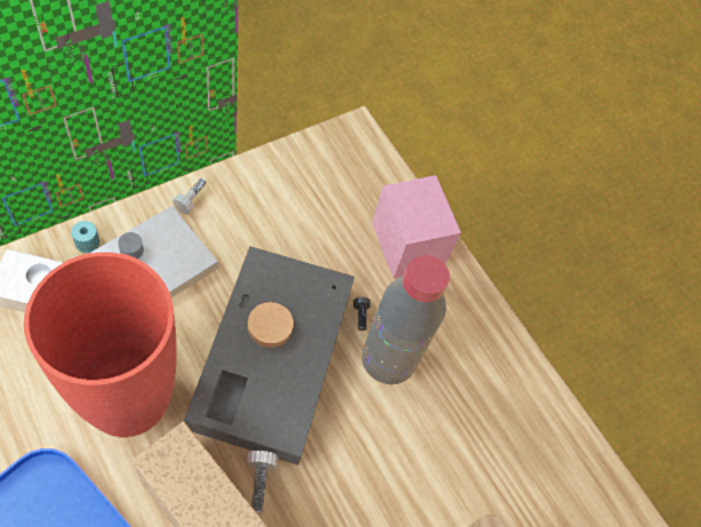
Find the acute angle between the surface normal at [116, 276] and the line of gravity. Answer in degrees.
89 degrees
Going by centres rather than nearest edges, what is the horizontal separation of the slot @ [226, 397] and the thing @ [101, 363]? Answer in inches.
3.2 inches
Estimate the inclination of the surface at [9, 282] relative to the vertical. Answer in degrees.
90 degrees
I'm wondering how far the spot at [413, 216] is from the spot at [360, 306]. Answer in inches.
3.5 inches
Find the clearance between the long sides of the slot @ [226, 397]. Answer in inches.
0.9 inches
